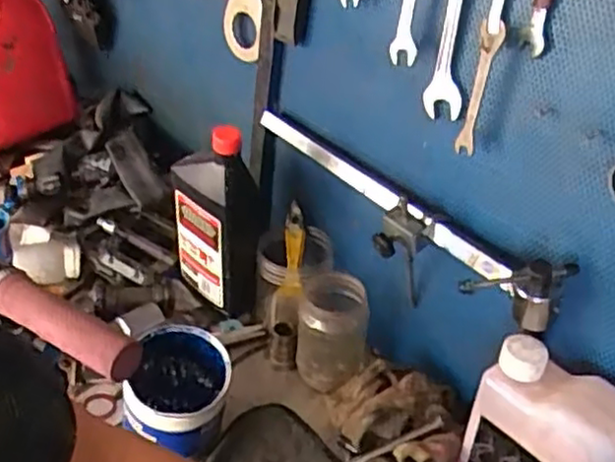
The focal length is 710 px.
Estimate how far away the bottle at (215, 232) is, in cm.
82.3
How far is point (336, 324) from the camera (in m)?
0.731
